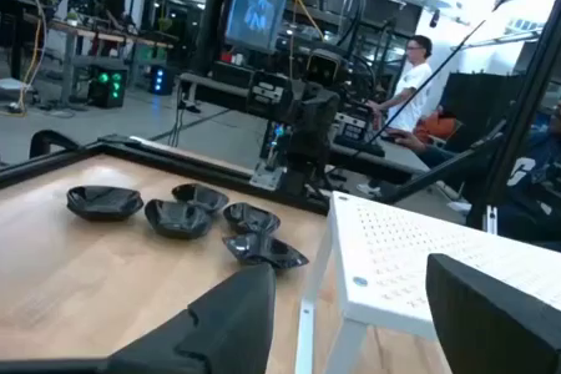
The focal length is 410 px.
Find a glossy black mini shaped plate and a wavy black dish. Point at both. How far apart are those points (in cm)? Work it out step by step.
Glossy black mini shaped plate: at (180, 221), depth ≈ 51.5 cm
Wavy black dish: at (100, 202), depth ≈ 50.9 cm
Gap in the image plane ≈ 10.3 cm
Depth gap = 51.5 − 50.9 = 0.6 cm
Distance = √(gap in the image plane² + depth gap²) = √(10.3² + 0.6²) = 10.3 cm
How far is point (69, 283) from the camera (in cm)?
38.2
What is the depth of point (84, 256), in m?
0.430
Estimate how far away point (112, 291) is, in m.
0.390
